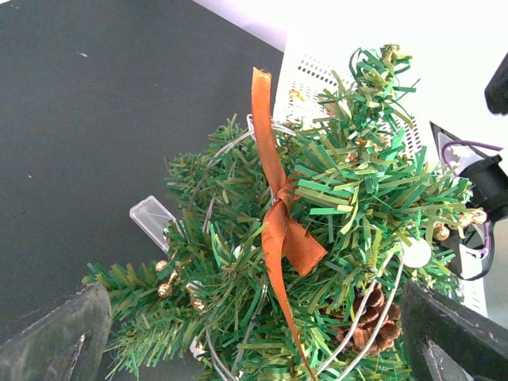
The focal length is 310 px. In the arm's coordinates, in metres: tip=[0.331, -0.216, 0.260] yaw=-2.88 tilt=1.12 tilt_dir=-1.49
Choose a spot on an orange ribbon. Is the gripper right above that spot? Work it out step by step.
Orange ribbon: at (282, 236)
Going straight down, the gripper lands at: (214, 338)
Gap right in the picture ≈ 0.013 m
Gap up in the picture ≈ 0.029 m
Picture right, in the arm's axes = (cos(yaw), sin(yaw)) = (cos(-2.88), sin(-2.88)) = (-0.966, -0.259)
Picture up, in the arm's axes = (-sin(yaw), cos(yaw)) = (0.259, -0.966)
Move = gap right × picture right + gap up × picture up = 0.013 × (-0.966, -0.259) + 0.029 × (0.259, -0.966) = (-0.005, -0.031) m
Target = tip + move = (0.331, -0.216) + (-0.005, -0.031) = (0.326, -0.247) m
Distance to move = √((-0.005)² + (-0.031)²) = 0.031 m
Lined up (within 0.02 m)? 0.031 ≥ 0.02, so no
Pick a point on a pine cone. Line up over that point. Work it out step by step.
Pine cone: at (389, 332)
Going straight down, the gripper lands at: (214, 338)
Gap right in the picture ≈ 0.081 m
Gap up in the picture ≈ 0.005 m
Picture right, in the arm's axes = (cos(yaw), sin(yaw)) = (cos(-2.88), sin(-2.88)) = (-0.966, -0.259)
Picture up, in the arm's axes = (-sin(yaw), cos(yaw)) = (0.259, -0.966)
Move = gap right × picture right + gap up × picture up = 0.081 × (-0.966, -0.259) + 0.005 × (0.259, -0.966) = (-0.077, -0.026) m
Target = tip + move = (0.331, -0.216) + (-0.077, -0.026) = (0.254, -0.242) m
Distance to move = √((-0.077)² + (-0.026)²) = 0.081 m
Lined up already (within 0.02 m)? 0.081 ≥ 0.02, so no
